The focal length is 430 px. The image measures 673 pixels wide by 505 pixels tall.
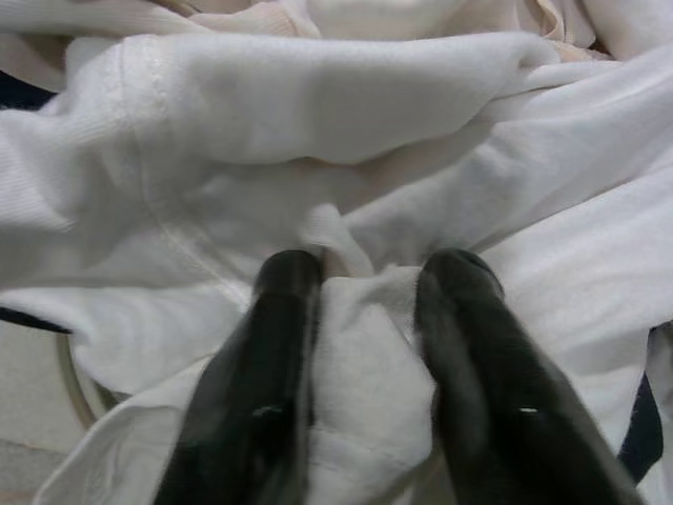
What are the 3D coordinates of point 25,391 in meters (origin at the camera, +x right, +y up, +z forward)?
(-0.439, -0.194, 0.596)

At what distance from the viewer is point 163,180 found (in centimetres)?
8.6

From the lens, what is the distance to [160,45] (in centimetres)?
7.1

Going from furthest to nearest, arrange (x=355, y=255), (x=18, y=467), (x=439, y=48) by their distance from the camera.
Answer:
(x=18, y=467)
(x=355, y=255)
(x=439, y=48)

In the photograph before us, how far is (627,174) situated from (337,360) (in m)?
0.081

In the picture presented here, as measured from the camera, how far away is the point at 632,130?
92 mm

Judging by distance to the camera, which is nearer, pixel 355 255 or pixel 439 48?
pixel 439 48

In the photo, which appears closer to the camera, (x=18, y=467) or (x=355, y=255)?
(x=355, y=255)

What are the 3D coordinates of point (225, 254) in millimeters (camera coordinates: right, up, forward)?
(-27, 0, 101)

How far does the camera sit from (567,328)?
0.295 feet

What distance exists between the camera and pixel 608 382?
90mm

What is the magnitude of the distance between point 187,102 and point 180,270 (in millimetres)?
43

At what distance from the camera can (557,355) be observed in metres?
0.088

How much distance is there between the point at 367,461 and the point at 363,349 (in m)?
0.018

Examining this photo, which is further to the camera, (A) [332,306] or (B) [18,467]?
(B) [18,467]

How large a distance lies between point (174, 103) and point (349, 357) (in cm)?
5.3

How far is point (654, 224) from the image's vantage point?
9.9cm

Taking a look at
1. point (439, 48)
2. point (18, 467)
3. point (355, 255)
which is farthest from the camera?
point (18, 467)

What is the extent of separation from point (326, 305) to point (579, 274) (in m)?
0.057

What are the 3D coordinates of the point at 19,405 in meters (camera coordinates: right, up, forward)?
(-0.442, -0.210, 0.589)

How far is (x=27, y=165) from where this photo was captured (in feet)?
0.258

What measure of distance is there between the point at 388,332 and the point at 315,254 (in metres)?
0.026

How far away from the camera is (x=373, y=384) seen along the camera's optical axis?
70 mm
